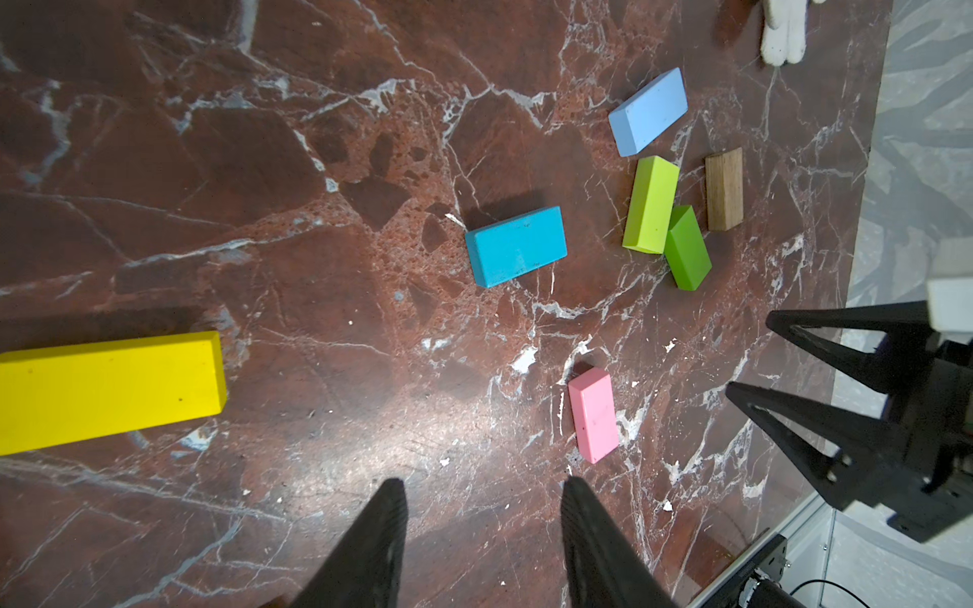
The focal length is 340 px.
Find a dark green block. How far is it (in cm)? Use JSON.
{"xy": [687, 256], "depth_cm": 27.4}
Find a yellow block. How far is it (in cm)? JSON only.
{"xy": [82, 391], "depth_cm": 11.9}
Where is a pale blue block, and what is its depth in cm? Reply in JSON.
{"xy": [653, 108], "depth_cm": 23.0}
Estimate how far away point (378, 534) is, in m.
0.074
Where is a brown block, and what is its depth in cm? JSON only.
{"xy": [724, 165], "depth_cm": 28.0}
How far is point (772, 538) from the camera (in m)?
0.483
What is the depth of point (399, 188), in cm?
17.4
